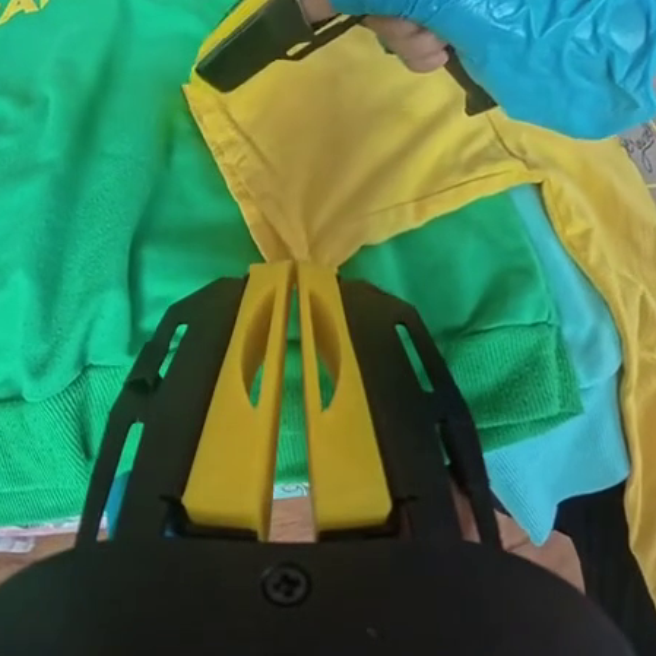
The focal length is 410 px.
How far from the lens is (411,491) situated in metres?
0.07

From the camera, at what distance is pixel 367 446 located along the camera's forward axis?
76mm

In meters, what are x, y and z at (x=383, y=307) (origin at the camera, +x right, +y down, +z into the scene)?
(0.014, -0.005, 0.104)

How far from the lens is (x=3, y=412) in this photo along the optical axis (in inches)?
8.78

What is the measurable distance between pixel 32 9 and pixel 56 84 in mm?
255

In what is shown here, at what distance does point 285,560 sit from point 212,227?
9.23 inches

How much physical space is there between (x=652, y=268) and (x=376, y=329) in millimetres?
345

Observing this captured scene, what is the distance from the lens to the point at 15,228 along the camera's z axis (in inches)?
8.15

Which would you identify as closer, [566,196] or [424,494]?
[424,494]

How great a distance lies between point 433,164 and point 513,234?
0.08 metres

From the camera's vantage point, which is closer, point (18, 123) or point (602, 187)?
point (18, 123)

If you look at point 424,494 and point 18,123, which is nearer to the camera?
point 424,494

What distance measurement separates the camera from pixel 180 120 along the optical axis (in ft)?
0.91

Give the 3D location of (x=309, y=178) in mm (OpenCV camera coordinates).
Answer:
(-12, -98, 260)

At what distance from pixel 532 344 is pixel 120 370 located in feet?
0.81

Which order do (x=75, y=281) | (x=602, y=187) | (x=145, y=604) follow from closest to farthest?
(x=145, y=604), (x=75, y=281), (x=602, y=187)

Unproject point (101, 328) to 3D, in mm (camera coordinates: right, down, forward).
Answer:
(-128, 3, 213)

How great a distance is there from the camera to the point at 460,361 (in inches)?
9.64

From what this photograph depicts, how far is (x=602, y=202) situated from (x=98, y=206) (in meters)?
0.39

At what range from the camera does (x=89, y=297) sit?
21.0 cm

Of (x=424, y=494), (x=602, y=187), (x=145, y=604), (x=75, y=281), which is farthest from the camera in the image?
(x=602, y=187)

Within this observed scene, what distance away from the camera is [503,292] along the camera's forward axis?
251 millimetres

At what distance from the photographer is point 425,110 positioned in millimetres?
281
